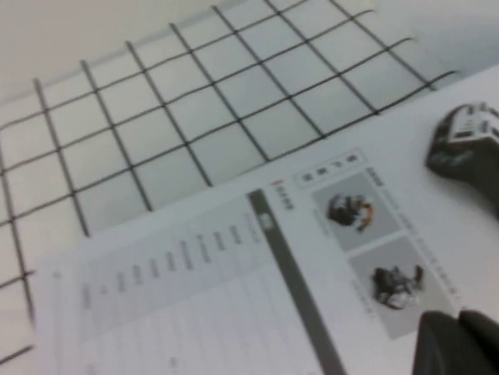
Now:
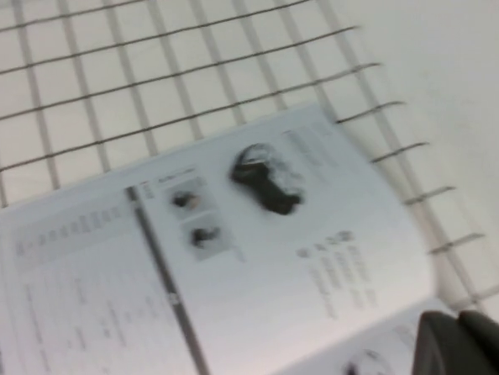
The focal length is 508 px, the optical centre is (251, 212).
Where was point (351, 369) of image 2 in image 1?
out of view
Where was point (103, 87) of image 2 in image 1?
[115, 167]
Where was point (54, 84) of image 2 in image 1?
[54, 176]
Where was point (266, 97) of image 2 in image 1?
[328, 137]
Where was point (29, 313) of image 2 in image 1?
out of view
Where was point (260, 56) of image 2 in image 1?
[310, 91]
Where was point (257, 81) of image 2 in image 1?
[312, 120]
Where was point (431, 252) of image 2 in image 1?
out of view
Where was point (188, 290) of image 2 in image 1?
out of view
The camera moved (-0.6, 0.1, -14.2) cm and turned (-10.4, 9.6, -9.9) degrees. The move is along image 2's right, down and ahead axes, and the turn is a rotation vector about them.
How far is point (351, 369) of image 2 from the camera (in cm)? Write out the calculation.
Match in image 1: out of view, so can't triangulate
Estimated depth ≈ 35.8 cm
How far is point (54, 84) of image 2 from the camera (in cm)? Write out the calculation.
Match in image 1: (54, 176)
Lens distortion: small
With the camera's turn undone = (54, 176) rotated by (10.4, -9.6, 9.9) degrees = (-42, 28)
Shift in x = -42 − 54 = -96 px
Pixels from centre = -42 − 251 = -293 px
Depth = (focal length × move right − pixels from centre × move ahead) / shift = (508 × (-0.6) − (-293) × (-14.2)) / (-96) = (-304.8 − 4160.6) / (-96) = -4465.4 / (-96) = 46.5 cm
